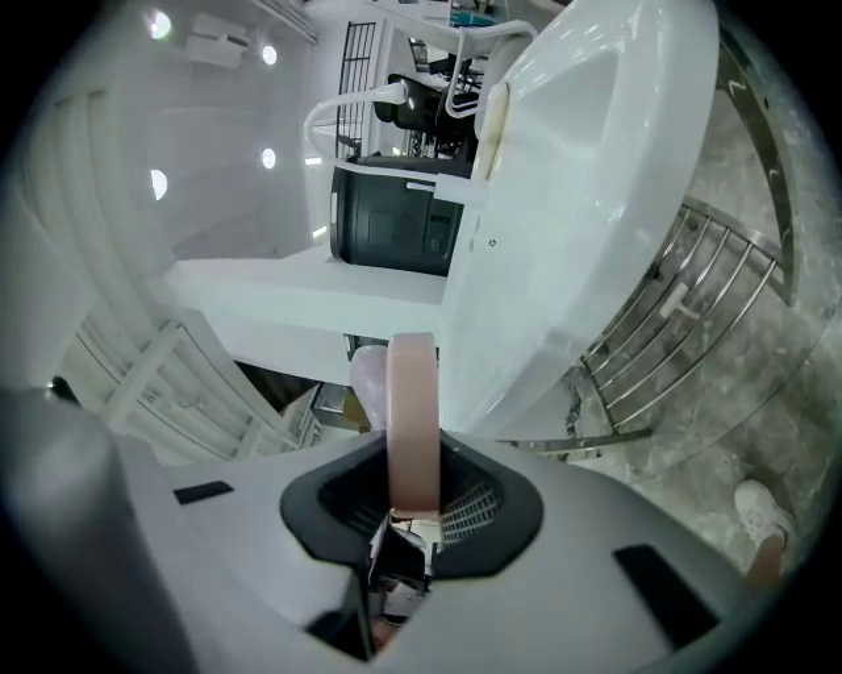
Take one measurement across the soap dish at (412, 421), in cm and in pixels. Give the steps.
Actual size ≈ 2.4 cm
Edge pixels: (386, 437), (438, 435)
Size in pixels = √((438 - 386)² + (437 - 435)²) = 52 px
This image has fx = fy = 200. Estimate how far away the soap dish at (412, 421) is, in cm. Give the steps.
Distance from the camera = focal length · actual size / size in pixels = 200 · 2.4 / 52 = 9.2 cm
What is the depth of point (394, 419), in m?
0.088
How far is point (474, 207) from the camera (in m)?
0.408
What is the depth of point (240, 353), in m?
1.552
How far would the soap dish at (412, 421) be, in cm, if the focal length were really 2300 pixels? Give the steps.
Distance from the camera = focal length · actual size / size in pixels = 2300 · 2.4 / 52 = 106.2 cm
